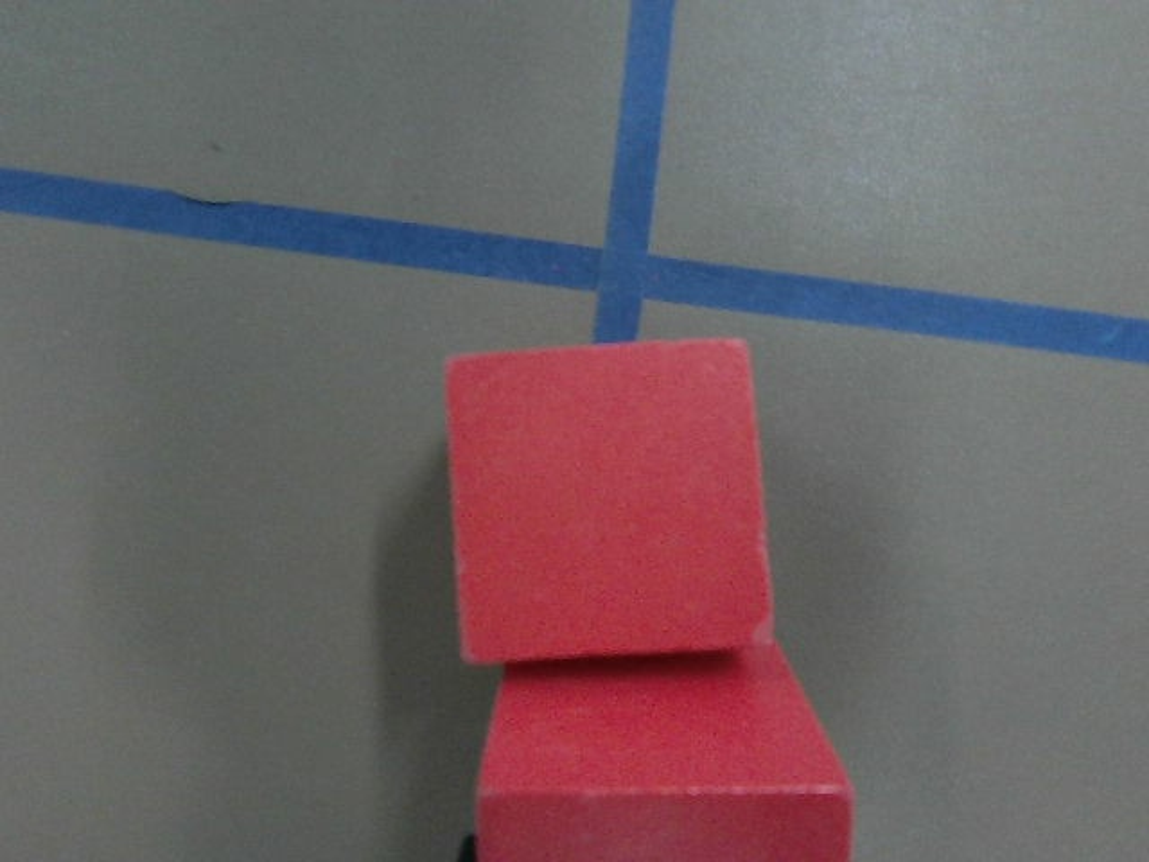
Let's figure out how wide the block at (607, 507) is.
5.0 cm

